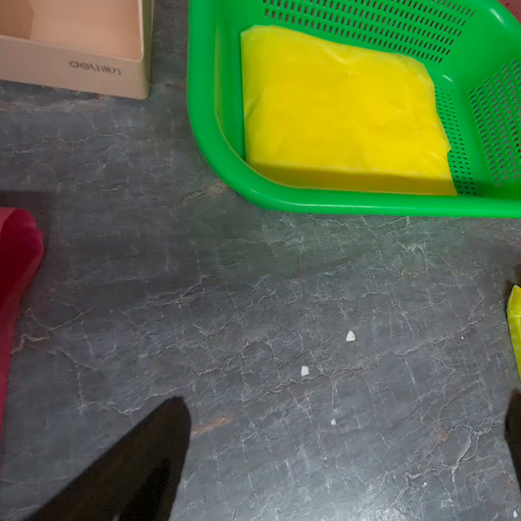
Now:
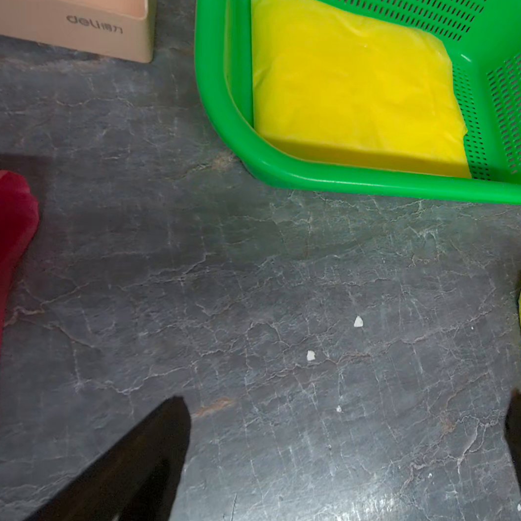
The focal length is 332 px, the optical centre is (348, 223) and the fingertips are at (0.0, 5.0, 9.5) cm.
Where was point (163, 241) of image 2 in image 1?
[161, 266]
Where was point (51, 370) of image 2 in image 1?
[56, 394]
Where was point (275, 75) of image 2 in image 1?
[264, 105]
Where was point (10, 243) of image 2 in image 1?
[18, 274]
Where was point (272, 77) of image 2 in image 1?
[262, 107]
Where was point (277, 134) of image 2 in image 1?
[266, 160]
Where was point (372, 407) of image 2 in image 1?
[366, 419]
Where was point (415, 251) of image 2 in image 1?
[404, 265]
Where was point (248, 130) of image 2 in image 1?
[237, 160]
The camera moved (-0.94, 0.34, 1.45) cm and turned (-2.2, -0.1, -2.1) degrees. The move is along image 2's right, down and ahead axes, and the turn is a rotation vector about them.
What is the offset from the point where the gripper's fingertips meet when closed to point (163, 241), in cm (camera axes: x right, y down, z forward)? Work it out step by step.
Match in image 1: (161, 266)
Lens distortion: small
With the camera's turn undone = (161, 266) rotated by (2.2, 0.1, 2.1) degrees = (161, 246)
Shift in y = 246 − 241 = 5 px, too small to triangulate
Depth ≈ 23.9 cm
Right of the camera = (x − centre x) × depth / focal length = (163 − 348) × 23.9 / 332 = -13.3 cm
Down from the camera = (y − centre y) × depth / focal length = (241 − 223) × 23.9 / 332 = 1.3 cm
From the fingertips = (right, down, depth) − fingertips = (-13.3, 1.3, 23.9) − (0.0, 5.0, 9.5) = (-13.3, -3.7, 14.4) cm
Between the fingers? no
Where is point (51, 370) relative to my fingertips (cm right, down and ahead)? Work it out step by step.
Match in image 1: (56, 394)
Lens distortion: small
With the camera's turn undone = (56, 394) rotated by (2.2, 0.1, 2.1) degrees = (57, 367)
Shift in x = 57 − 51 = 6 px, too small to triangulate
Depth ≈ 19.5 cm
Right of the camera ≈ -17.5 cm
Down from the camera ≈ 8.1 cm
From the fingertips = (right, down, depth) − fingertips = (-17.5, 8.1, 19.5) − (0.0, 5.0, 9.5) = (-17.5, 3.1, 10.0) cm
Between the fingers? no
